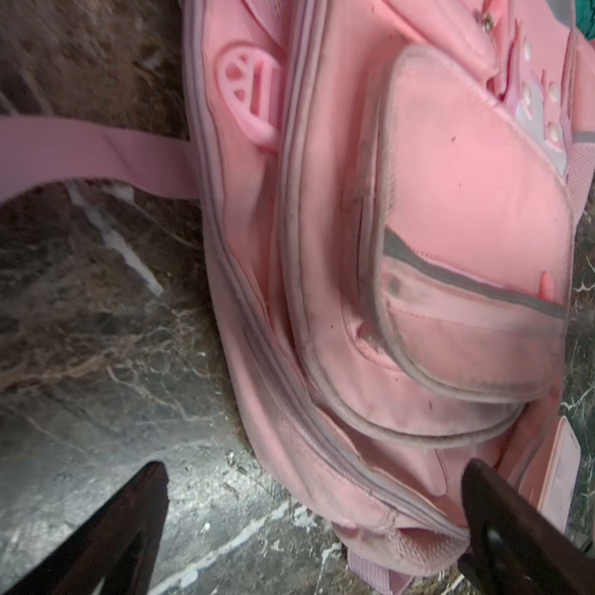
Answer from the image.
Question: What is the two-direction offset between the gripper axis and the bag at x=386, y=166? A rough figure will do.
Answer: Shift 3 cm right and 7 cm up.

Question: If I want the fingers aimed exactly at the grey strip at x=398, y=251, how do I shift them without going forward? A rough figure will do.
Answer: Roughly 4 cm right and 4 cm up.

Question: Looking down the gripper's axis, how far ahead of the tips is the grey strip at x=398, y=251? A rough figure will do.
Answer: Something like 7 cm.

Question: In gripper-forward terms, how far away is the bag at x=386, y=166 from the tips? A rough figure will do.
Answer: The bag at x=386, y=166: 8 cm.

